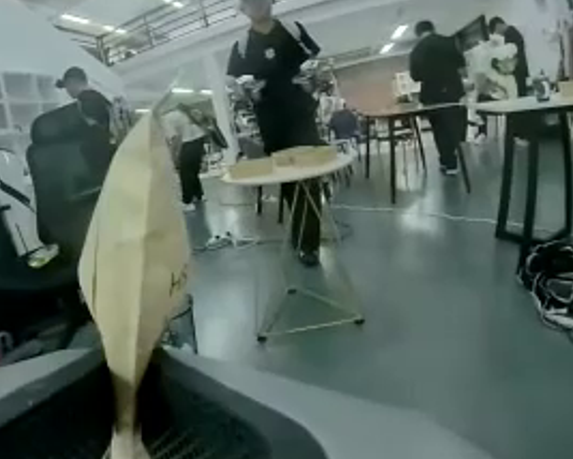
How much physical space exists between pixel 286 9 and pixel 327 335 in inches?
212.64

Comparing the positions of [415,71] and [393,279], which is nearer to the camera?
[393,279]

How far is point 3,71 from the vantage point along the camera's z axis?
6.482ft

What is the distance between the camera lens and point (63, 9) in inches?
213.89

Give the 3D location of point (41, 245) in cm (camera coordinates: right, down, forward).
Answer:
(-127.0, 12.3, 139.8)

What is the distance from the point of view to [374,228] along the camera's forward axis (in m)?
2.50

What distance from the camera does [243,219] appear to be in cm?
308.9

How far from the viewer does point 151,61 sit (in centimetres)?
557.7

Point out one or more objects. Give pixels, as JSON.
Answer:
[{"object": "tan flat strip", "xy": [138, 224]}]

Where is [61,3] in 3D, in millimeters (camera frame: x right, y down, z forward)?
(-4872, -5569, 5322)

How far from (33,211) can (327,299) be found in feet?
5.27

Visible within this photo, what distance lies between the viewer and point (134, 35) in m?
5.95

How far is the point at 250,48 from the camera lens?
5.738 feet

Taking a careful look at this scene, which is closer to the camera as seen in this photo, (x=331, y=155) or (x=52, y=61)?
(x=331, y=155)

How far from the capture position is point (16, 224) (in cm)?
124.0

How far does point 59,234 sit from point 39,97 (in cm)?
223.1

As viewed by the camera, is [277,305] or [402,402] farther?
[277,305]

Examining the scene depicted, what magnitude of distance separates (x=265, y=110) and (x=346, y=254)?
1.00m
